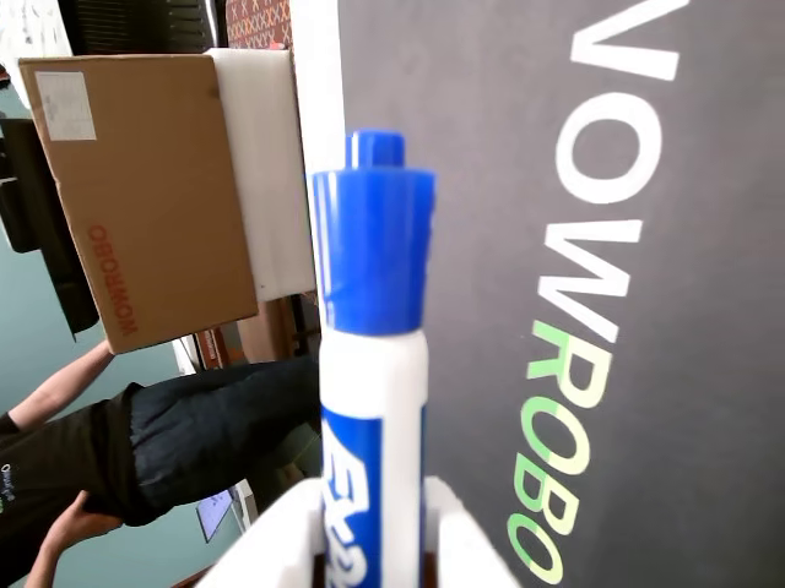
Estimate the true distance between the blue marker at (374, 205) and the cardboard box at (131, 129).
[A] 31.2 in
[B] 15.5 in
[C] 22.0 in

[C] 22.0 in

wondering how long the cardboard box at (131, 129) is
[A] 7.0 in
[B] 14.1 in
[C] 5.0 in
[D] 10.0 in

[B] 14.1 in

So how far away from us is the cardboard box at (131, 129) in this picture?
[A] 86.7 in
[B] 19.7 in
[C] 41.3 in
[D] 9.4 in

[B] 19.7 in

